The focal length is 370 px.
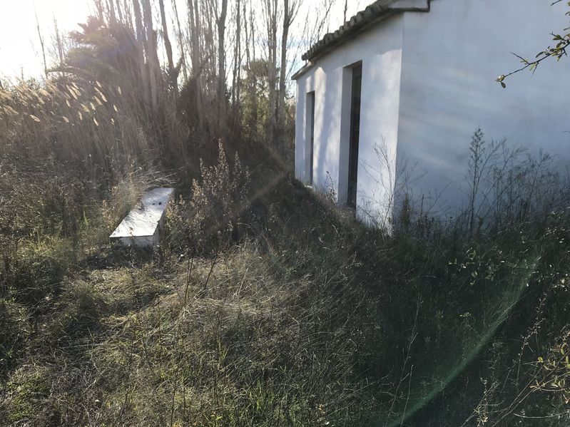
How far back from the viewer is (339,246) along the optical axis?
12.2ft

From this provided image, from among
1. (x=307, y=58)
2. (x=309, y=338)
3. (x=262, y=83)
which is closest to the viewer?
(x=309, y=338)

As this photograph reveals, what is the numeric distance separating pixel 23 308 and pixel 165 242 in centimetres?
166

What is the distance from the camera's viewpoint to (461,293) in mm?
3064

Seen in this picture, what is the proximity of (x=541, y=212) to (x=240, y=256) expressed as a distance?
3.29m

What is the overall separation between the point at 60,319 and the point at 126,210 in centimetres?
260

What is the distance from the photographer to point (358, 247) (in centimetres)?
375

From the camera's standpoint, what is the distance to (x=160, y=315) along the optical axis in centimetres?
274

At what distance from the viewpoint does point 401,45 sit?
414 centimetres

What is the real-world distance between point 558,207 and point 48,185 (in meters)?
6.27

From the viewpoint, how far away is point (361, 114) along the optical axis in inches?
206

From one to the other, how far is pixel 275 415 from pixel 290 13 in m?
13.9

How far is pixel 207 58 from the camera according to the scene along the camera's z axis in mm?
11109

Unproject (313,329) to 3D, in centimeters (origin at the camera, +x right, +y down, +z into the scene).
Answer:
(19, 79, 255)

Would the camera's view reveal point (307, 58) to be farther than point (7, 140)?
Yes

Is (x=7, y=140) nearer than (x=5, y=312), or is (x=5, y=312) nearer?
(x=5, y=312)

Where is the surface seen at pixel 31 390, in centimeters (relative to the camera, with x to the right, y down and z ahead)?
(-150, 105, 222)

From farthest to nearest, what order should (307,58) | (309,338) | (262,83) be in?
1. (262,83)
2. (307,58)
3. (309,338)

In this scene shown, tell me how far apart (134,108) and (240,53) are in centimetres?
755

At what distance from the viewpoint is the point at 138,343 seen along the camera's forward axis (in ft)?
8.15

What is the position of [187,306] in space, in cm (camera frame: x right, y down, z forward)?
(-71, 68, 273)

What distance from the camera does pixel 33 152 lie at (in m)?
6.14

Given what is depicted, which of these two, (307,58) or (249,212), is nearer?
(249,212)
